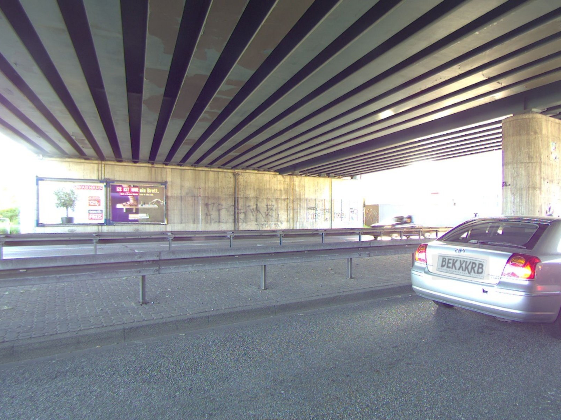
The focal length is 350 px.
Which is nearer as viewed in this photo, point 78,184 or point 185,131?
point 185,131

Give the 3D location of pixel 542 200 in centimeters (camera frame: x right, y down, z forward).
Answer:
(937, -34, 1251)

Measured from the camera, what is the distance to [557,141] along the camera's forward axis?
13.1m

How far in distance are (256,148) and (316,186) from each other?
39.7ft

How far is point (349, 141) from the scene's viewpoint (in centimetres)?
1907

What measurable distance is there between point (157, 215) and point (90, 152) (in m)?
5.76

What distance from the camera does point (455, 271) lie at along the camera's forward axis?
448cm

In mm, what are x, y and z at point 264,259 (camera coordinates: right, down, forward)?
(-261, 750, 5477)

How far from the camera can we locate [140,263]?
451 cm

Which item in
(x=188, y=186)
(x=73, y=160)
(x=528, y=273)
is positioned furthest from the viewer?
(x=188, y=186)

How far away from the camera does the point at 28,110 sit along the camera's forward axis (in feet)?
42.0

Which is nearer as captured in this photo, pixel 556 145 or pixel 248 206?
pixel 556 145

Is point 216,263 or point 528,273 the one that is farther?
point 216,263

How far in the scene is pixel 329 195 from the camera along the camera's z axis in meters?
32.6

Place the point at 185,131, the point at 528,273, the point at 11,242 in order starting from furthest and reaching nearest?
1. the point at 185,131
2. the point at 11,242
3. the point at 528,273

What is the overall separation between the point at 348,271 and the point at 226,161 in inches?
819

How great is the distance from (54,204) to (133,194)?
4622mm

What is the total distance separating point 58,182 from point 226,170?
445 inches

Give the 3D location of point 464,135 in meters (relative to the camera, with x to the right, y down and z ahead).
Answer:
(9.32, -3.62, 17.70)

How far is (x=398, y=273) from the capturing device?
724 centimetres

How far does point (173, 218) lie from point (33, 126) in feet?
33.9

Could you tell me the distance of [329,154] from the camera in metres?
25.6

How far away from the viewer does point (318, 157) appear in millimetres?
27114
